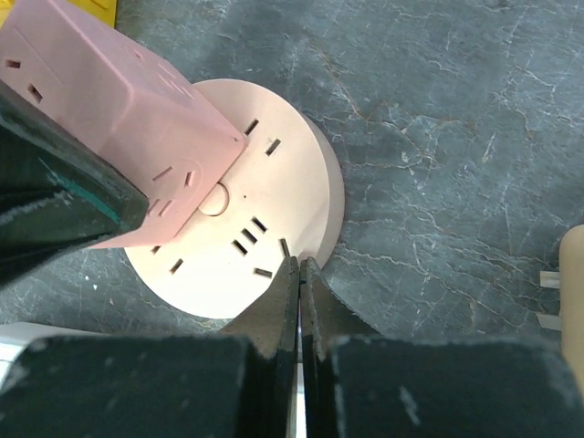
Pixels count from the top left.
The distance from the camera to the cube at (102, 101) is 10.7cm.
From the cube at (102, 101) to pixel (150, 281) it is 9.0cm.
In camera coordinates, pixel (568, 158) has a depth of 15.0cm.
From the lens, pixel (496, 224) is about 15.8cm away.
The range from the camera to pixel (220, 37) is 19.8cm.
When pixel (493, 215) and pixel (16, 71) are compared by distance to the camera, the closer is pixel (16, 71).
